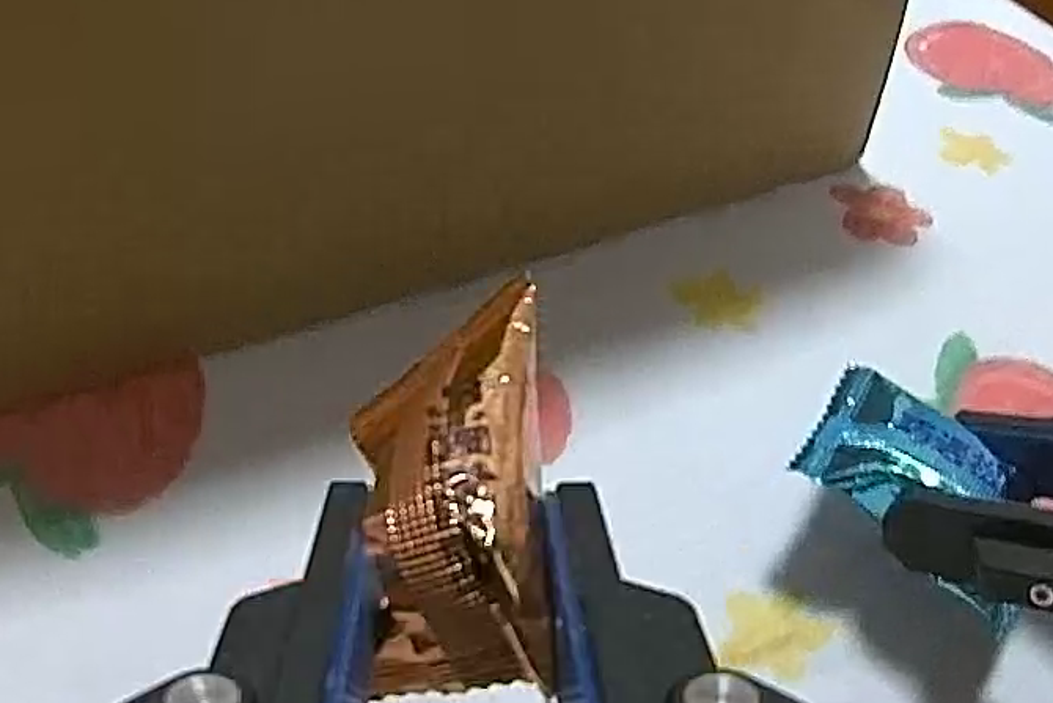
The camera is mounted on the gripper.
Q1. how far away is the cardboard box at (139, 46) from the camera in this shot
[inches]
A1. Maybe 7.1 in.

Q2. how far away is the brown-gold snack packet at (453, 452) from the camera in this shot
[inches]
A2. Maybe 4.7 in.

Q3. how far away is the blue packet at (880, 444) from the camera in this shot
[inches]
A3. Maybe 7.2 in.

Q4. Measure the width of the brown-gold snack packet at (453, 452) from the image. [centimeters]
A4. About 2.1 cm across.

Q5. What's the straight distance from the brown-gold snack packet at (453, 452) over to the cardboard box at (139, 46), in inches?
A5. Around 4.4 in.

